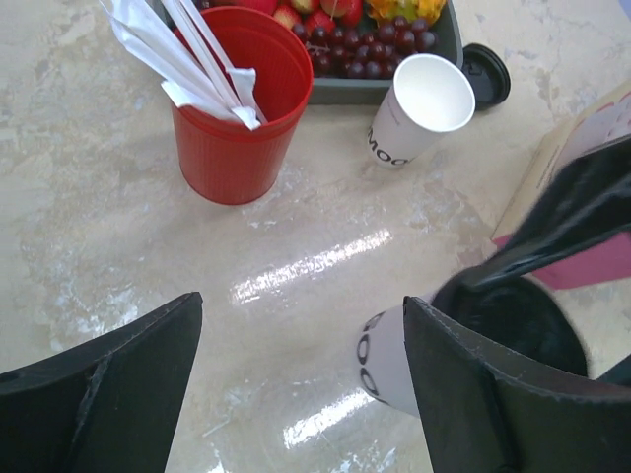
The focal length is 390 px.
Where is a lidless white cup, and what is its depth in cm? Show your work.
Position in the image: (428, 103)
Endpoints: (367, 136), (462, 73)
Size in the image = sqrt((462 - 367)**2 + (136 - 73)**2) = 114 px
True size ~ 11.8 cm
Distance = focal length * true size / size in the image = 390 * 11.8 / 114 = 40.4 cm
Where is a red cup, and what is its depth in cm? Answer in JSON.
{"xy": [231, 163], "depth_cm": 31.6}
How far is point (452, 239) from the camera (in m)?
0.467
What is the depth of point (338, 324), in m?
0.402
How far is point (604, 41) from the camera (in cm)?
66.0
